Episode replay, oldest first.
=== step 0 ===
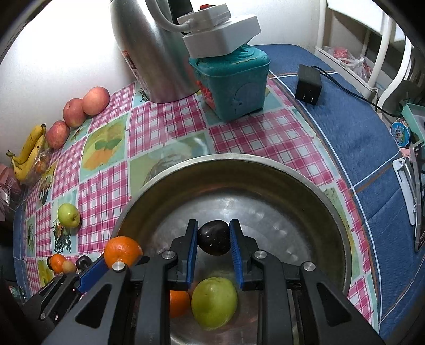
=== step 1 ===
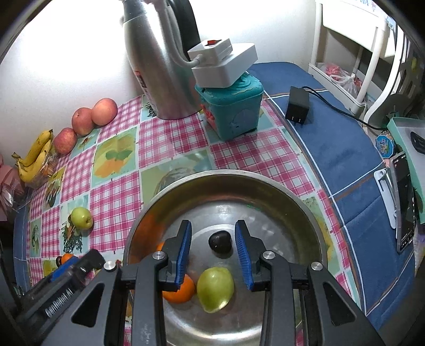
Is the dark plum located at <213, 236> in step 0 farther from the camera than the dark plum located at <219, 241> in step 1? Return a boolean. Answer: False
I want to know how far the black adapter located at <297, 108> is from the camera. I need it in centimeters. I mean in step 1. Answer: Approximately 22 centimetres
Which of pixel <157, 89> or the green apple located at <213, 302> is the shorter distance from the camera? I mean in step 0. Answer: The green apple located at <213, 302>
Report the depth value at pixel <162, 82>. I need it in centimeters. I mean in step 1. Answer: Approximately 22 centimetres
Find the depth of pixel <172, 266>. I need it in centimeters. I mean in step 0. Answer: Approximately 7 centimetres
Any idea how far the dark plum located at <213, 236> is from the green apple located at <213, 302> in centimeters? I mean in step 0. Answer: Approximately 5 centimetres
